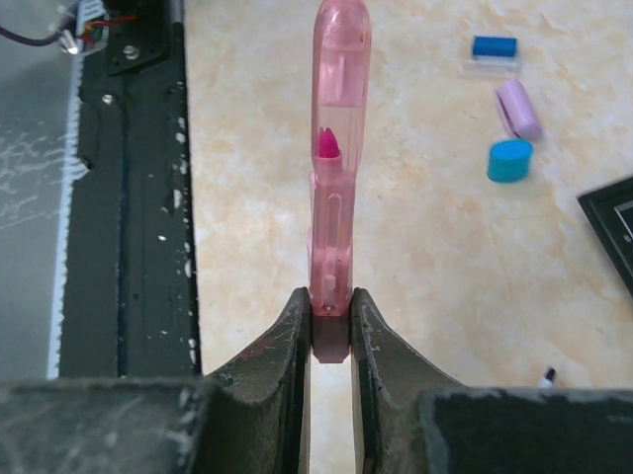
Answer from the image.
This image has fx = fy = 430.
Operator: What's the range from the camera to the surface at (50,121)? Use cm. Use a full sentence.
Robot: From where the picture was taken, the surface at (50,121) is about 44.9 centimeters away.
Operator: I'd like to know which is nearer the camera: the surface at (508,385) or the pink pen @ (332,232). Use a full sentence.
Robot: Checking the surface at (508,385) against the pink pen @ (332,232), the one with less depth is the pink pen @ (332,232).
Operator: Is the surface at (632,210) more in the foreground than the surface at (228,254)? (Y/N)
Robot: Y.
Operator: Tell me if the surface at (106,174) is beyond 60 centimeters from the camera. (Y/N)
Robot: N.
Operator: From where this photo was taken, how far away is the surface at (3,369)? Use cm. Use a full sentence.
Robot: The distance between the lens and the surface at (3,369) is 36.1 centimeters.
